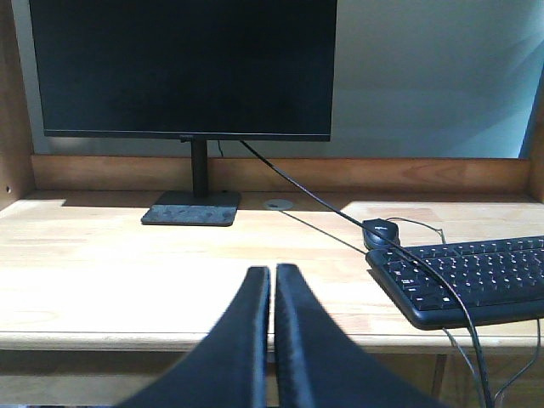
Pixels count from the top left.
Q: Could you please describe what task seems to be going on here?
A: The gripper seems to be facing a computer desk, perhaps to tidy or handle something on it, though the exact task isn't clear.
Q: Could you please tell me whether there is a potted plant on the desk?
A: No, there is no potted plant on the desk.
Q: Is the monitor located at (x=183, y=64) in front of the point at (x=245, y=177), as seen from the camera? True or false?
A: true
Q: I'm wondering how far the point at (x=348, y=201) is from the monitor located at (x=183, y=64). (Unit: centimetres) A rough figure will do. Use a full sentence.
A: In the real scene, the monitor located at (x=183, y=64) and the point at (x=348, y=201) are separated by 45 cm, point to point.
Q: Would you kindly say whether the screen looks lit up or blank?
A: The screen looks blank and dark.
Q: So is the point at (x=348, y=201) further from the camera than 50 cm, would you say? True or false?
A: true
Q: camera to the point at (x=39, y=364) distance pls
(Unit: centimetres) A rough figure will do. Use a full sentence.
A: The distance from the camera to the point at (x=39, y=364) is 52 cm.
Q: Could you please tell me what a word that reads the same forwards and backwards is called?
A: Such a word is called a palindrome.
